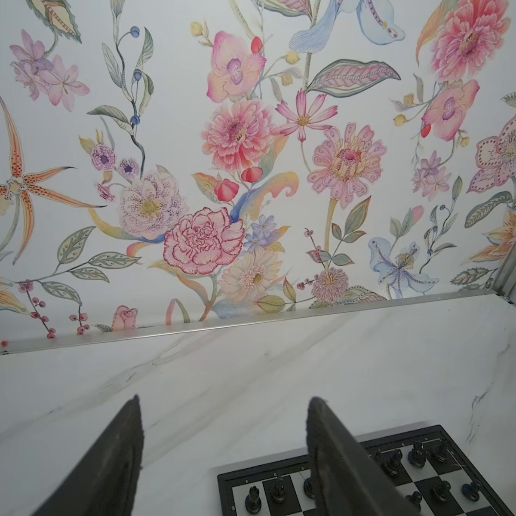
What offset, measured in the gripper's frame, separates the fingertips from the black pawn at column 253, row 499, in millimetres?
right by 33 millimetres, then down by 278 millimetres, then forward by 107 millimetres
